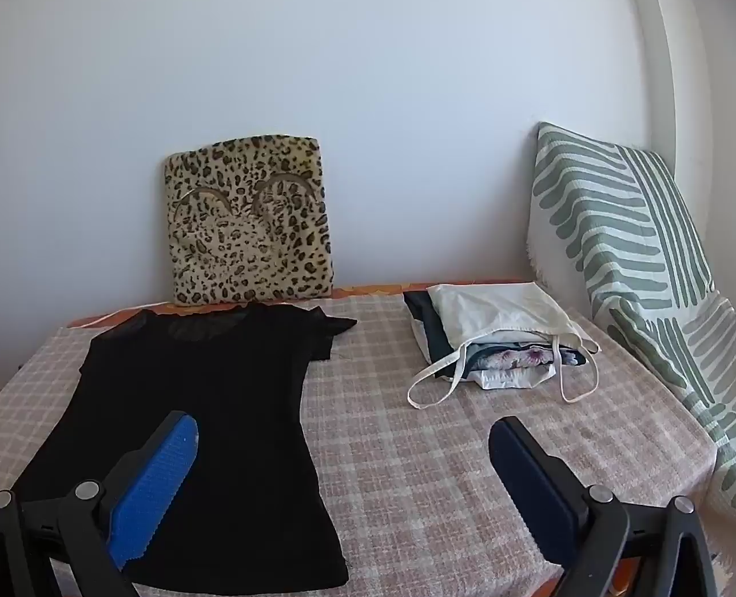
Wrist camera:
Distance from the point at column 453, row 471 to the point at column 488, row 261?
69.7 cm
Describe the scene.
A black short-sleeved top is spread out on a checked pinkish cloth, with a stack of folded fabrics and a white strapped item to its right. A leopard-print item stands against the wall behind, and a green and white patterned cloth is draped at the right. Two gripper jaws with blue pads reach in from the bottom.
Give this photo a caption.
A robot gripper faces a table with a black top laid flat and a pile of folded cloth items.
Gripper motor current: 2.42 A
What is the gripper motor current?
The gripper motor current is 2.42 A.
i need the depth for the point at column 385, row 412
45.9 cm
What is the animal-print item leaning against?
The animal-print item is leaning against the pale wall.
